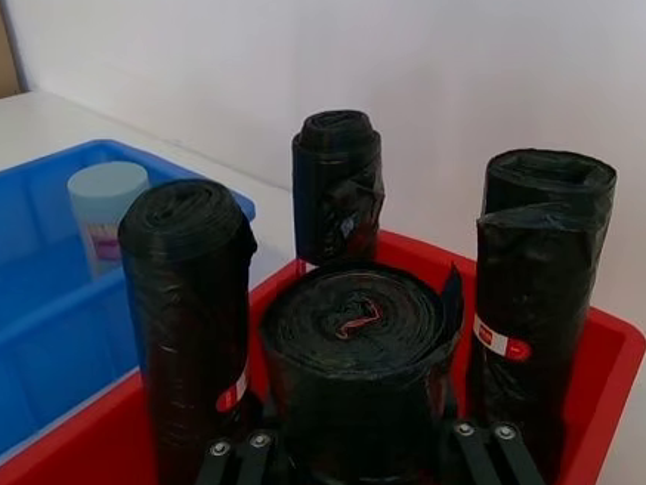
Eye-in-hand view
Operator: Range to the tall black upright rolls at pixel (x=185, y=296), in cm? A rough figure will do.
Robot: 18 centimetres
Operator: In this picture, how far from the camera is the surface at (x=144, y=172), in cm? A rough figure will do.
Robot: 39 centimetres
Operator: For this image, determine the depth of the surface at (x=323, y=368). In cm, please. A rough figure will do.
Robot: 13 centimetres
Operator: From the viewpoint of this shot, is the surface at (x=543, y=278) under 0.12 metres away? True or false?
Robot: False
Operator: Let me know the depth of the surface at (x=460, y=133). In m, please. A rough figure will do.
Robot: 0.40 metres
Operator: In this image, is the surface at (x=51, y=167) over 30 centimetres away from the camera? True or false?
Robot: True
